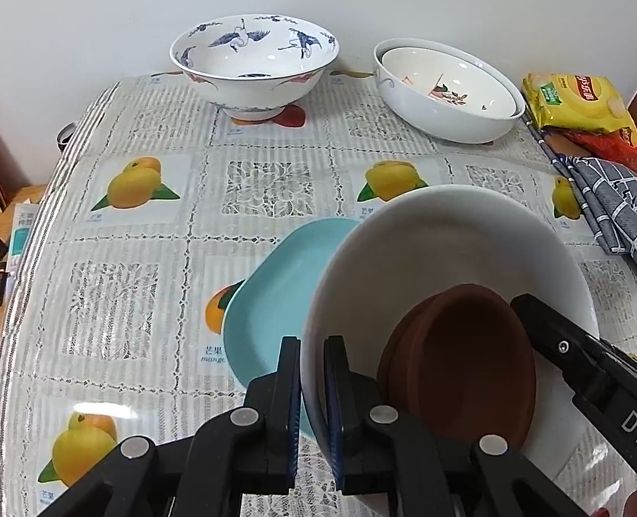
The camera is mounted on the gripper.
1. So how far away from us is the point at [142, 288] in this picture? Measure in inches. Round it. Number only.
10
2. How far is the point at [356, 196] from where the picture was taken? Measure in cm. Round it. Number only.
31
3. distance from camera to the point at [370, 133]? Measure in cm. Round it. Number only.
37
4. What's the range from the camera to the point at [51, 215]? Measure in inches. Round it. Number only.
11
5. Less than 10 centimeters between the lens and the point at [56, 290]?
no
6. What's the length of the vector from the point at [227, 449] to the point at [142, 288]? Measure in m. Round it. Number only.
0.21
